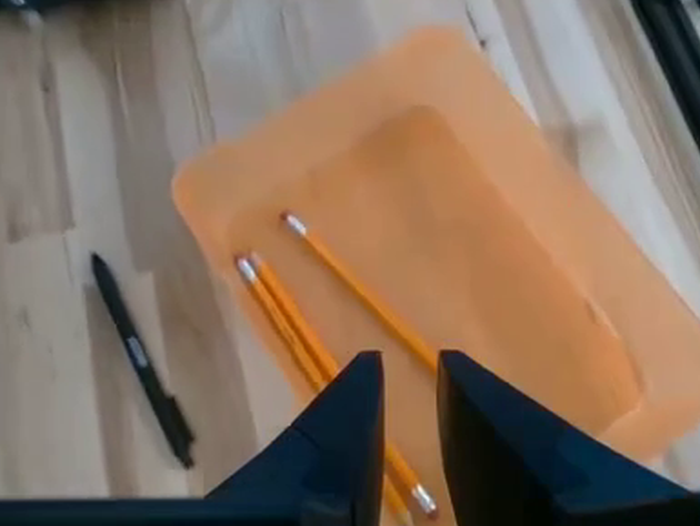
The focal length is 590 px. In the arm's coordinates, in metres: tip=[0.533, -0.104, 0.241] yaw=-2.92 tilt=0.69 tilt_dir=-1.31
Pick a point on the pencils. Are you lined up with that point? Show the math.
Pencils: pixel (291, 323)
Going straight down, the gripper lands at: (393, 442)
Error right in the picture: about -0.058 m
Error up in the picture: about 0.066 m
Picture right, in the arm's axes = (cos(yaw), sin(yaw)) = (cos(-2.92), sin(-2.92)) = (-0.976, -0.220)
Picture up, in the arm's axes = (-sin(yaw), cos(yaw)) = (0.220, -0.976)
Move = error right * picture right + error up * picture up = -0.058 * (-0.976, -0.220) + 0.066 * (0.220, -0.976) = (0.071, -0.052) m
Target = tip + move = (0.533, -0.104) + (0.071, -0.052) = (0.604, -0.156) m
Length of the move = sqrt(0.071^2 + (-0.052)^2) = 0.088 m
Lined up (within 0.02 m)? 0.088 >= 0.02, so no
